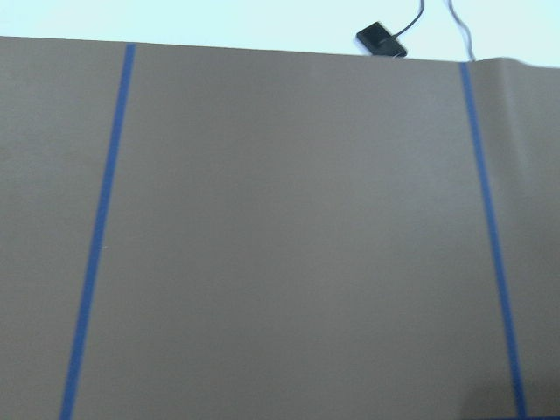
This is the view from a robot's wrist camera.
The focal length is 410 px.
What is the distance between the camera and pixel [538, 291], in cm?
Answer:
41.4
Camera distance of pixel [37, 190], in cm?
Answer:
39.7
Looking at this photo, is pixel [300, 393] farther from the camera than pixel [392, 226]?
Answer:
no
